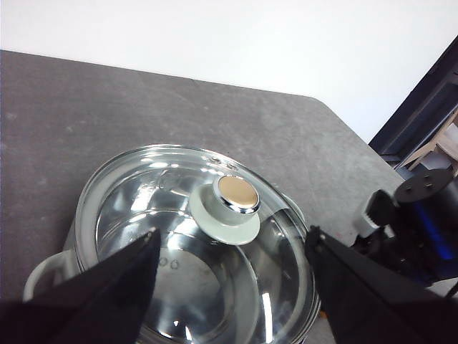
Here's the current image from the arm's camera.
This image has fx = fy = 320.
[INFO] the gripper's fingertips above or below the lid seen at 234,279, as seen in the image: above
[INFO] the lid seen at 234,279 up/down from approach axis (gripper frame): down: 0.19 metres
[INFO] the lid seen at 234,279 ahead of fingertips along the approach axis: 0.21 metres
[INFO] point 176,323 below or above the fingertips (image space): below
